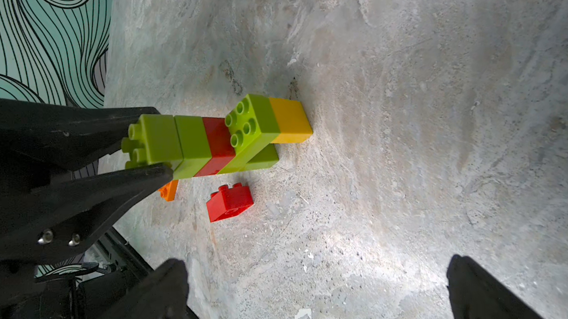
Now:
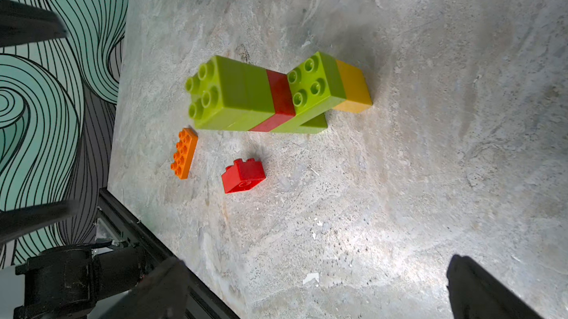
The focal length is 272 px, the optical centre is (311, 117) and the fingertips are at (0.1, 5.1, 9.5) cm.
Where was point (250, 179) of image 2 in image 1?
[236, 206]
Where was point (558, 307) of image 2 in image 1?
out of view
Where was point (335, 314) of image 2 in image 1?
out of view
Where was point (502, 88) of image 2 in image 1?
[503, 116]
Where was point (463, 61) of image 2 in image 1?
[459, 86]
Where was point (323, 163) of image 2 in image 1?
[312, 190]
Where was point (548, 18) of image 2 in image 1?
[552, 41]
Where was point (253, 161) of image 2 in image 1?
[240, 186]
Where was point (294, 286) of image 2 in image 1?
out of view
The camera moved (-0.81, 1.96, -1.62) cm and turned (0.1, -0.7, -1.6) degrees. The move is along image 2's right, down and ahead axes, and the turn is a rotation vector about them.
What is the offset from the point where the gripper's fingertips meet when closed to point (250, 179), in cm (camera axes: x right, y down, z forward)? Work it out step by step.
In image 1: (236, 206)
Lens distortion: small
Without the rotation = (236, 206) rotated by (-0.1, 0.7, 1.6) degrees = (237, 204)
Parallax in y = 204 - 179 = 25 px
Pixels from centre = 204 - 117 = 87 px
Depth = (focal length × move down - pixels from centre × move ahead) / parallax = (272 × 1.96 - 87 × (-1.62)) / 25 = (533.12 - (-140.94)) / 25 = 674.06 / 25 = 27.0 cm
Right of the camera ≈ -6.1 cm
Down from the camera ≈ 5.7 cm
Offset = (right, down, depth) - fingertips = (-6.1, 5.7, 27.0) - (0.1, 5.1, 9.5) = (-6.2, 0.6, 17.5) cm
Between the fingers? no
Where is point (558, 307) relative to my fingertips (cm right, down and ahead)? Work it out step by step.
In image 1: out of view, so can't triangulate
Depth ≈ 14.2 cm
Right of the camera ≈ 12.9 cm
Down from the camera ≈ 9.3 cm
Offset = (right, down, depth) - fingertips = (12.9, 9.3, 14.2) - (0.1, 5.1, 9.5) = (12.8, 4.2, 4.7) cm
Between the fingers? no
